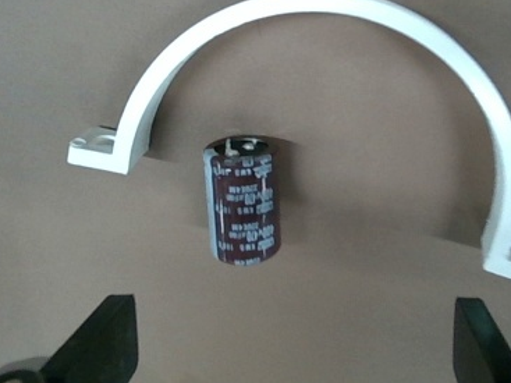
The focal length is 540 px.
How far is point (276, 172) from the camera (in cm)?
21.8
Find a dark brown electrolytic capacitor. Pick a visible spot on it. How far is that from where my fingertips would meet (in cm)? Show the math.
Where the fingertips would meet: at (295, 327), depth ~ 16.4 cm
Dark brown electrolytic capacitor: at (244, 202), depth ~ 21.0 cm
Ahead = object depth - fingertip depth = 21.0 - 16.4 = 4.6 cm
Right of the fingertips ~ -2.3 cm
Down from the fingertips ~ -3.1 cm
Total distance = sqrt(ahead**2 + right**2 + down**2) = sqrt(4.6**2 + (-2.3)**2 + (-3.1)**2) = 6.0 cm
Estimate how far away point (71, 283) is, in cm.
26.2
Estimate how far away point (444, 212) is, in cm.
23.5
